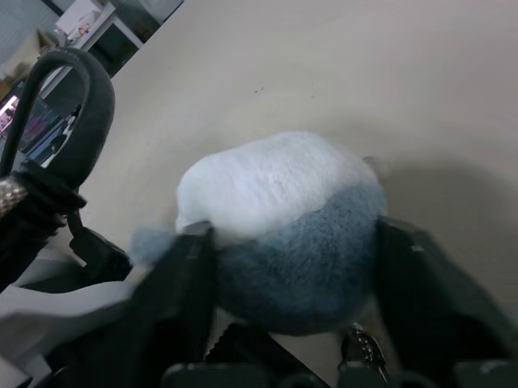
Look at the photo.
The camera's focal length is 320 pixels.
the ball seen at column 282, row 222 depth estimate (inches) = 3.4
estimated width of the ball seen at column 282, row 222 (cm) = 5.9
